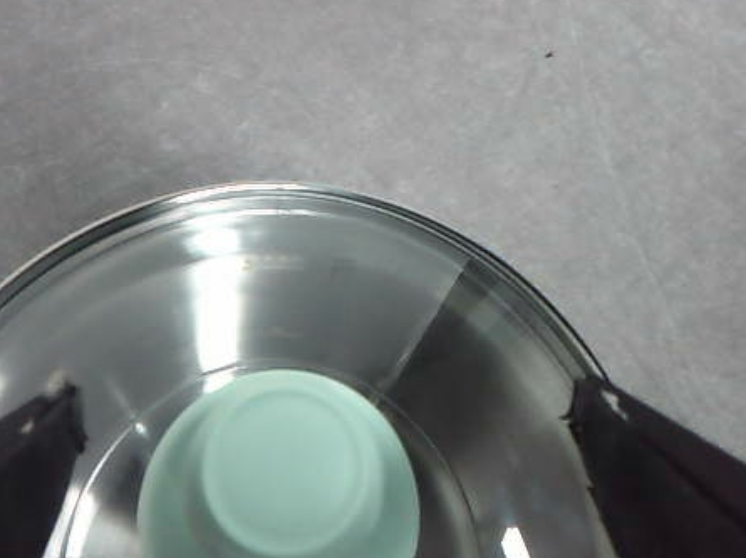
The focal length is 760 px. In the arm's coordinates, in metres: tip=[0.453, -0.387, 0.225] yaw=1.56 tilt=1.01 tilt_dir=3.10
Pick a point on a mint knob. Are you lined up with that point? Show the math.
Mint knob: at (279, 486)
Going straight down, the gripper lands at: (335, 406)
Gap right in the image ≈ -0.008 m
Gap up in the image ≈ -0.013 m
Image right, in the arm's axes = (cos(yaw), sin(yaw)) = (cos(1.56), sin(1.56)) = (0.011, 1.000)
Image up, in the arm's axes = (-sin(yaw), cos(yaw)) = (-1.000, 0.011)
Move = gap right × image right + gap up × image up = -0.008 × (0.011, 1.000) + (-0.013) × (-1.000, 0.011) = (0.013, -0.008) m
Goal = tip + move = (0.453, -0.387) + (0.013, -0.008) = (0.466, -0.395) m
Length of the move = √(0.013² + (-0.008)²) = 0.015 m
Lined up (within 0.02 m)? 0.015 < 0.02, so yes
